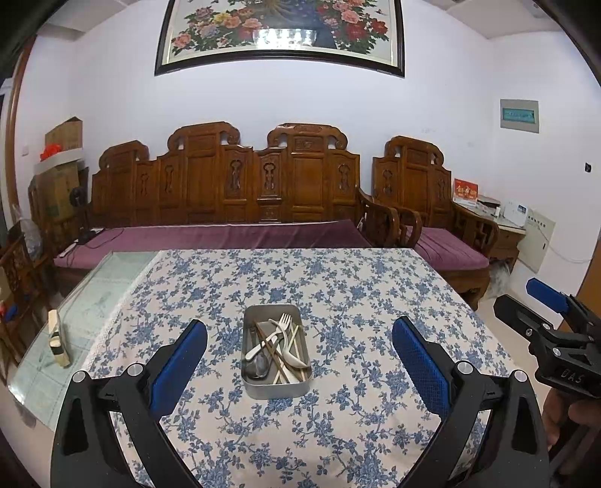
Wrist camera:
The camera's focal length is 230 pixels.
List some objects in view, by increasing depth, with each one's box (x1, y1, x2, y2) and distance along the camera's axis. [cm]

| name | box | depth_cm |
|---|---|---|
| blue floral tablecloth | [84, 249, 514, 488] | 31.2 |
| purple seat cushion | [415, 227, 489, 271] | 111.8 |
| wooden armchair | [372, 136, 499, 310] | 127.3 |
| purple seat cushion | [54, 220, 371, 269] | 132.5 |
| wooden sofa | [54, 122, 387, 291] | 139.3 |

